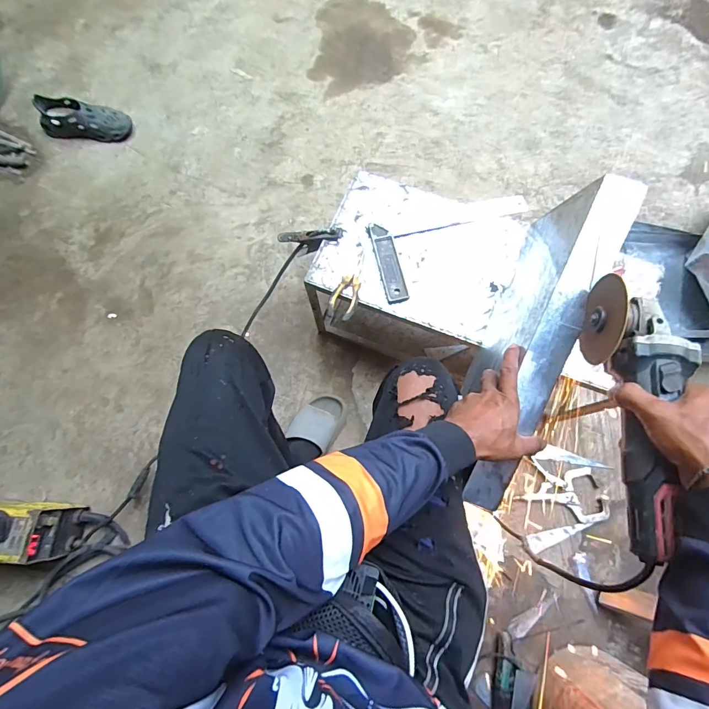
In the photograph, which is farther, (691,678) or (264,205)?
(264,205)

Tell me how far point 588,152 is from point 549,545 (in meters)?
1.162

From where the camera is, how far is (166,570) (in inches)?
9.85

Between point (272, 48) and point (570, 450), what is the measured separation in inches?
65.10

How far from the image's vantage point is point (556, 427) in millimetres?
1027

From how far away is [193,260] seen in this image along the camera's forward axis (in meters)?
1.124

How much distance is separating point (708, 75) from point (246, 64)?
1.576 metres

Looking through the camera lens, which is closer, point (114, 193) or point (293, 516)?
point (293, 516)

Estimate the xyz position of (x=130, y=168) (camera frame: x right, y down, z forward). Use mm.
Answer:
(-720, -599, 1244)

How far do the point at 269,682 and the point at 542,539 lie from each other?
887mm

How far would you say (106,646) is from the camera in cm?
19.0

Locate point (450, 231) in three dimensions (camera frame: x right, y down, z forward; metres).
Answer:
(0.203, -0.261, 0.817)

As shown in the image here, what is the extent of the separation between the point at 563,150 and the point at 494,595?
4.241 feet

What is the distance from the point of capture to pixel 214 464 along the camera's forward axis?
1.555 ft

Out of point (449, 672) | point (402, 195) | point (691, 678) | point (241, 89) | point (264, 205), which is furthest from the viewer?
point (241, 89)

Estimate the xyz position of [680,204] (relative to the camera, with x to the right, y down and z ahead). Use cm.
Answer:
(100.1, -45.9, 118.6)

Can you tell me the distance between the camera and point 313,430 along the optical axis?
0.952 meters

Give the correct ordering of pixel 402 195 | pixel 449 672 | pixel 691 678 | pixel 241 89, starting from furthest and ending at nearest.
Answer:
pixel 241 89 > pixel 402 195 > pixel 449 672 > pixel 691 678

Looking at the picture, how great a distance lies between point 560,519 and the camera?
0.934 meters

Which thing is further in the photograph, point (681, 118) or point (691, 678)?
point (681, 118)

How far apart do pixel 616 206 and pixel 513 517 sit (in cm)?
73.0

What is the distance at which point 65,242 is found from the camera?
1.114m

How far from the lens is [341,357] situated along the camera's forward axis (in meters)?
1.085
